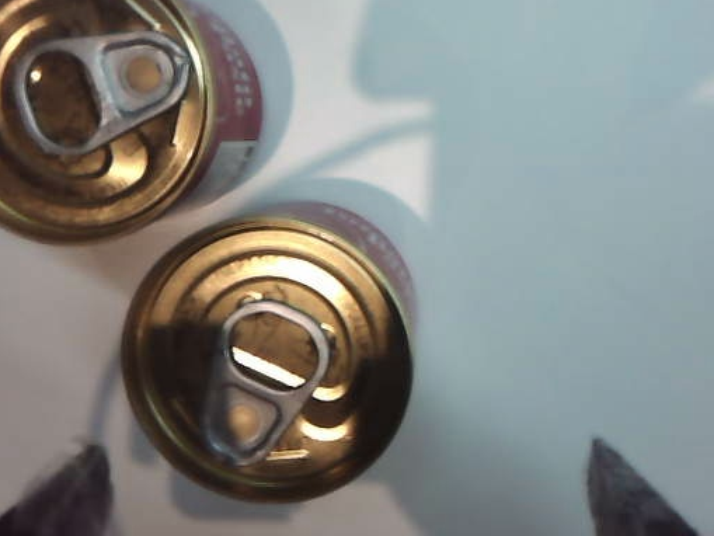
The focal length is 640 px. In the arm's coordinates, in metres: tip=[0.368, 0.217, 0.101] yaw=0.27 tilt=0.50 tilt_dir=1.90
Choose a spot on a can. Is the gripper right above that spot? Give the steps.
Can: at (107, 93)
Spot straight below the gripper: (367, 389)
Error right in the image ≈ -0.047 m
Error up in the image ≈ 0.055 m
Image right, in the arm's axes = (cos(yaw), sin(yaw)) = (cos(0.27), sin(0.27)) = (0.964, 0.267)
Image up, in the arm's axes = (-sin(yaw), cos(yaw)) = (-0.267, 0.964)
Move = error right * image right + error up * image up = -0.047 * (0.964, 0.267) + 0.055 * (-0.267, 0.964) = (-0.060, 0.040) m
Goal = tip + move = (0.368, 0.217) + (-0.060, 0.040) = (0.308, 0.257) m
Length of the move = sqrt((-0.060)^2 + 0.040^2) = 0.072 m
Lined up (within 0.02 m)? 0.072 >= 0.02, so no
